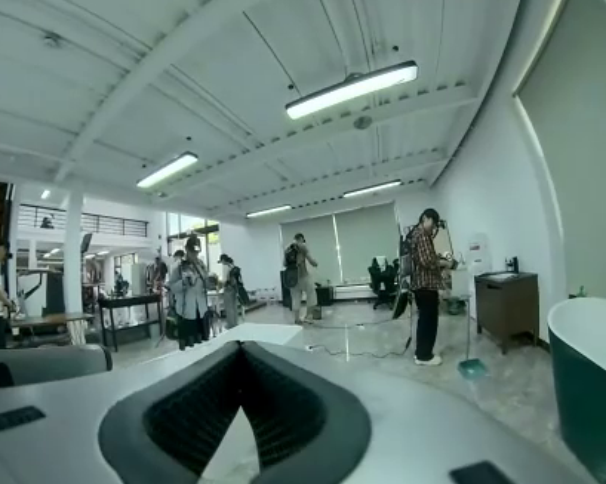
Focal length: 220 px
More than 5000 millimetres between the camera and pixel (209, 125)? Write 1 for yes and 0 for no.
0
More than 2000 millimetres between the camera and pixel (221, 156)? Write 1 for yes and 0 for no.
1
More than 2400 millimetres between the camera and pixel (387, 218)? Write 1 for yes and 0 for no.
1
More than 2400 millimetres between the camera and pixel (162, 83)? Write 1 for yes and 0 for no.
0
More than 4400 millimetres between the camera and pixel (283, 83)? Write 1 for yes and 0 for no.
0
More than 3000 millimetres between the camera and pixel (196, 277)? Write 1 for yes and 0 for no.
0
